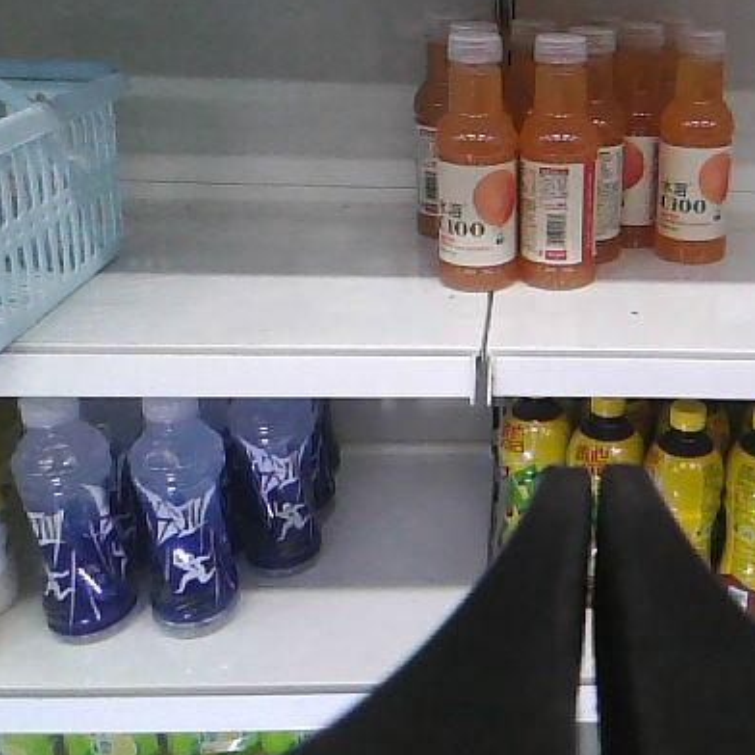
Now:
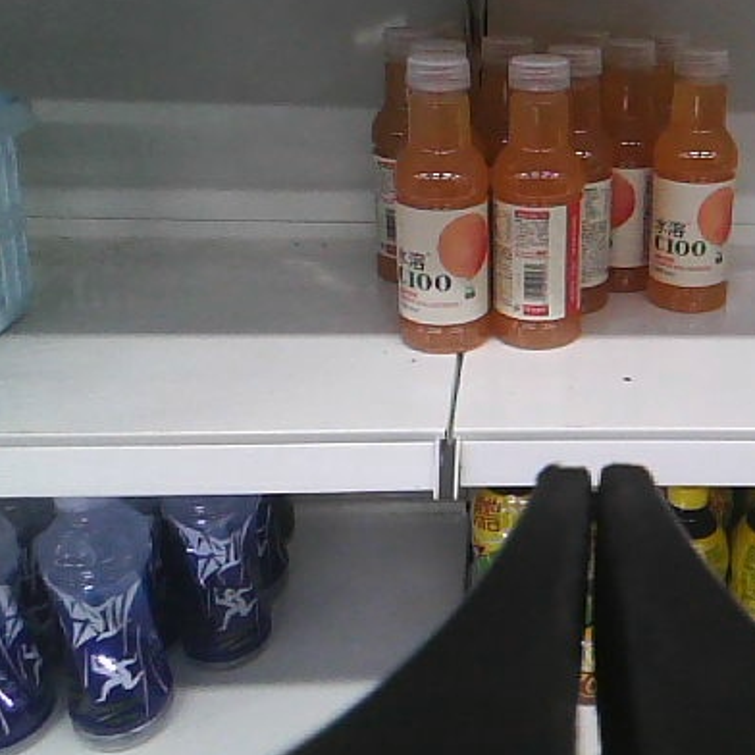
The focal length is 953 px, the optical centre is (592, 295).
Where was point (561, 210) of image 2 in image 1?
[579, 167]
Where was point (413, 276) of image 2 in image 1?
[451, 223]
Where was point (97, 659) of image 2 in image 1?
[177, 554]
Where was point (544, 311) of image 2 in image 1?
[563, 255]
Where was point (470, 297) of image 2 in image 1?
[500, 243]
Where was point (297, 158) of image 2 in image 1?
[347, 130]
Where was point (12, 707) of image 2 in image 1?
[102, 596]
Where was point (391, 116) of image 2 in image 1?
[432, 90]
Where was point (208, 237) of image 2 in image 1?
[268, 200]
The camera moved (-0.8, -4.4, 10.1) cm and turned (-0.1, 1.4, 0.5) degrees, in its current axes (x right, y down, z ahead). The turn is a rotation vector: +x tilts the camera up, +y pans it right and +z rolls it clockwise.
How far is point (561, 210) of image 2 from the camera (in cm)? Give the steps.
Same point in image 1: (579, 167)
Lens distortion: small
Corrected for the turn = (579, 167) rotated by (0.1, -1.4, -0.5) degrees = (555, 165)
Shift in y = 165 - 210 = -45 px
Pixels from centre = 165 - 295 = -130 px
Depth = (focal length × move down - pixels from centre × move ahead) / shift = (953 × (-4.4) - (-130) × 10.1) / (-45) = (-4193.2 - (-1313)) / (-45) = -2880.2 / (-45) = 64.0 cm
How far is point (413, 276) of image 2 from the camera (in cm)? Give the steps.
Same point in image 1: (451, 223)
Lens distortion: small
Corrected for the turn = (451, 223) rotated by (0.1, -1.4, -0.5) degrees = (426, 222)
Shift in y = 222 - 276 = -54 px
Pixels from centre = 222 - 295 = -73 px
Depth = (focal length × move down - pixels from centre × move ahead) / shift = (953 × (-4.4) - (-73) × 10.1) / (-54) = (-4193.2 - (-737.3)) / (-54) = -3455.9 / (-54) = 64.0 cm
